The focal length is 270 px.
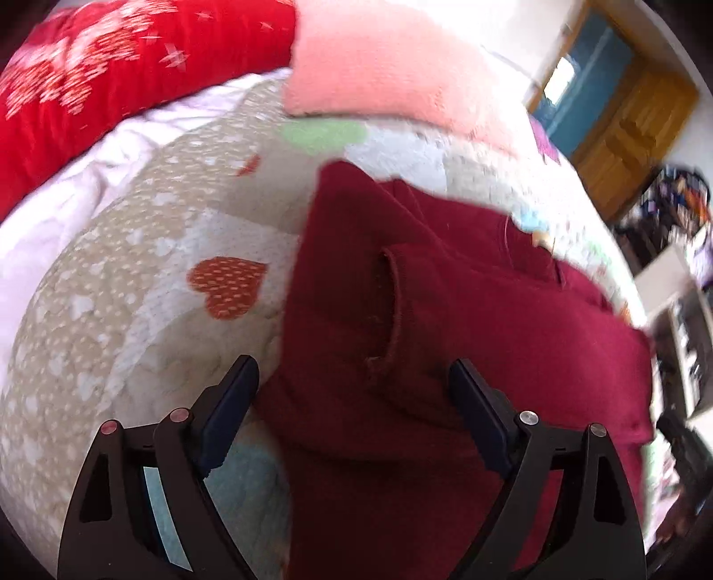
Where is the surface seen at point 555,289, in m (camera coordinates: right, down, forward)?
(0.154, -0.003, 0.169)

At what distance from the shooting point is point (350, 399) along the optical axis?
0.349 feet

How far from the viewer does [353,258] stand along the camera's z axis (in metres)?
0.130

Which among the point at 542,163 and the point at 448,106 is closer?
the point at 448,106

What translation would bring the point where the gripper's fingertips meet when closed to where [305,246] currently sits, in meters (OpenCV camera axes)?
(-0.023, -0.057, 0.002)

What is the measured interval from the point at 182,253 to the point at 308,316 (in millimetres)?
89

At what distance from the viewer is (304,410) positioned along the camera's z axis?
102 millimetres

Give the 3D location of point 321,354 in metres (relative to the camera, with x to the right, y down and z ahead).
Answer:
(-0.013, 0.026, 0.113)

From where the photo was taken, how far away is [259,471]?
0.313ft

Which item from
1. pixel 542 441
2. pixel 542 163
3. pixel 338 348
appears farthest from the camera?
pixel 542 163

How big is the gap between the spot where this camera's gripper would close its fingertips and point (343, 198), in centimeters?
8.4

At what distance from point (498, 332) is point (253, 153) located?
0.224 m

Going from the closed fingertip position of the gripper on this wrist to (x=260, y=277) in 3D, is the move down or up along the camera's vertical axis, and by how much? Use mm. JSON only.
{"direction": "up", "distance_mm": 43}

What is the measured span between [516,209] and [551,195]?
16.7cm

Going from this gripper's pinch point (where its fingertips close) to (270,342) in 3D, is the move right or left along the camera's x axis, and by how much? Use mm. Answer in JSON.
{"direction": "left", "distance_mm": 40}

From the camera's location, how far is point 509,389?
4.69 inches

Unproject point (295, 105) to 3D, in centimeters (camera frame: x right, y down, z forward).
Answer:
(-5.8, -18.9, 22.7)

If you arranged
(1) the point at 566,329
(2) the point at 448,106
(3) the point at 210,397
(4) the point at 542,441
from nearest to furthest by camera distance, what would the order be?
1. (4) the point at 542,441
2. (3) the point at 210,397
3. (1) the point at 566,329
4. (2) the point at 448,106

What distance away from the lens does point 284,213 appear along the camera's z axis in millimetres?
174

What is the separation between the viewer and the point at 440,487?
0.305 feet

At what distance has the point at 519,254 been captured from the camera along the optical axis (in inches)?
7.30

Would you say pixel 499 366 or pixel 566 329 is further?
pixel 566 329

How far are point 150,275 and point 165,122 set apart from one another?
0.220 metres

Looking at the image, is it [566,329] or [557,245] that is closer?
[566,329]

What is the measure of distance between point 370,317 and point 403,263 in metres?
0.030

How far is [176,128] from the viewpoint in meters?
0.203

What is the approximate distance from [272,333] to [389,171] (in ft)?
0.570
